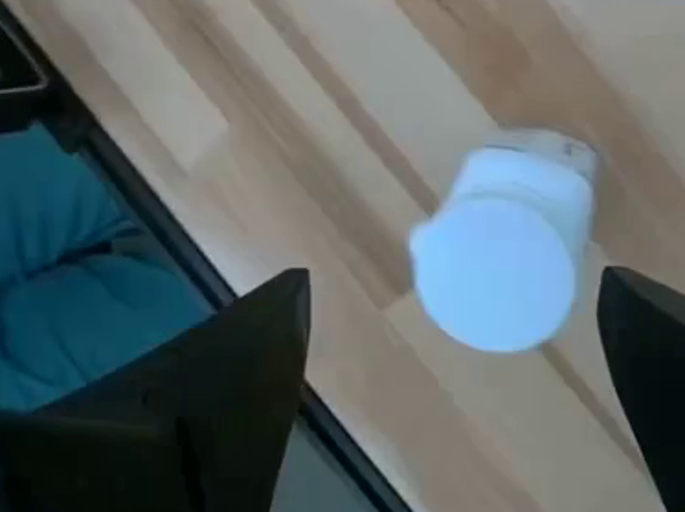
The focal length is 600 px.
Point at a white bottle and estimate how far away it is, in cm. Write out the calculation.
Position in the image: (498, 246)
Endpoints: (420, 225), (583, 252)
Apparent size = √((583 − 420)² + (252 − 225)²) = 165 px
Physical size ≈ 3.8 cm
Depth = focal length × physical size / apparent size = 600 × 3.8 / 165 = 13.8 cm
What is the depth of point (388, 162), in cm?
22.9
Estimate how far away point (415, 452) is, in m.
0.255
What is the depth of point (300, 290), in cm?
9.6
